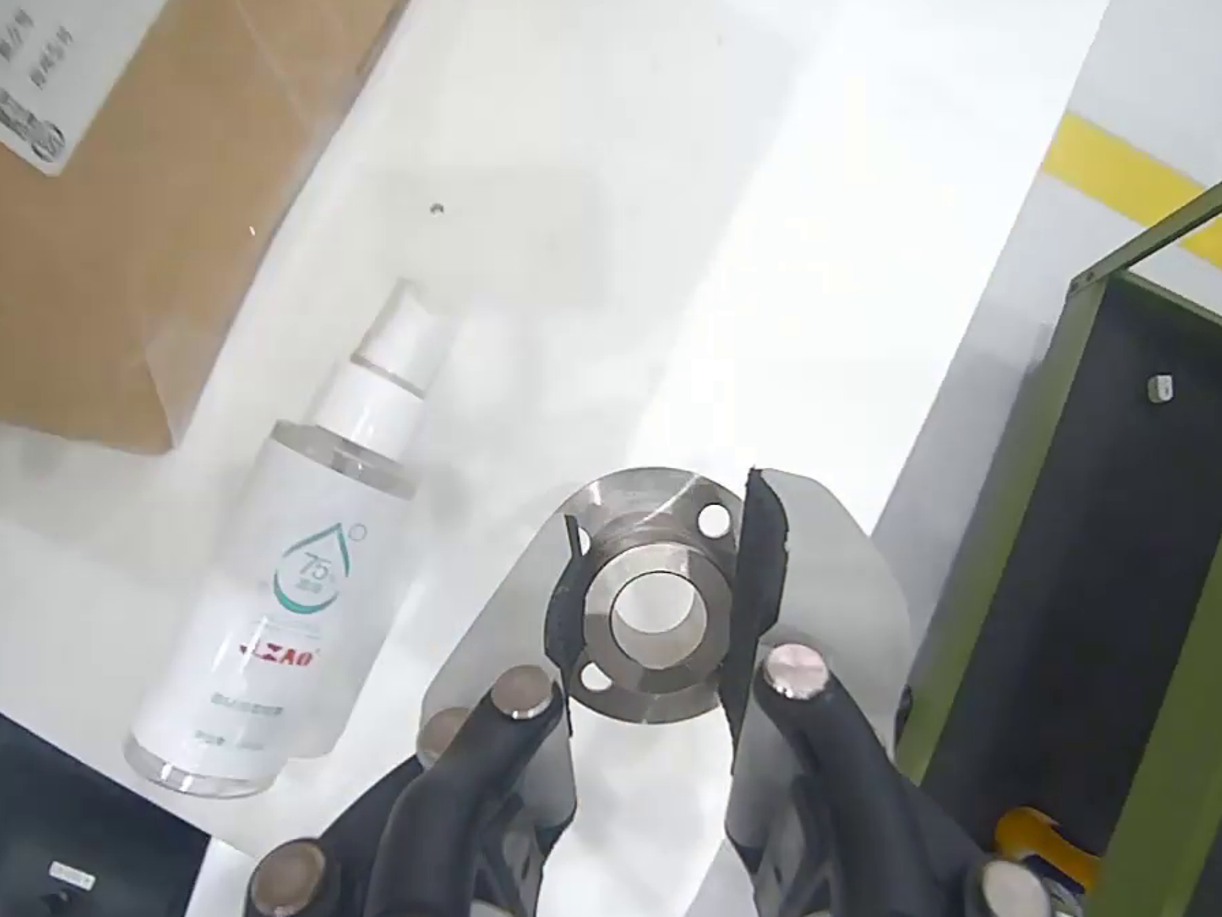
Operator: Which direction, right or left, must x grow across the image so that the round metal flange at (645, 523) gets a larger x than the bottle at (258, 677)? Return JSON.
Robot: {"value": "right"}
Operator: If the round metal flange were turned to face the bottle at (258, 677), would it be facing to the left or right in the photo? Return JSON.
Robot: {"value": "left"}
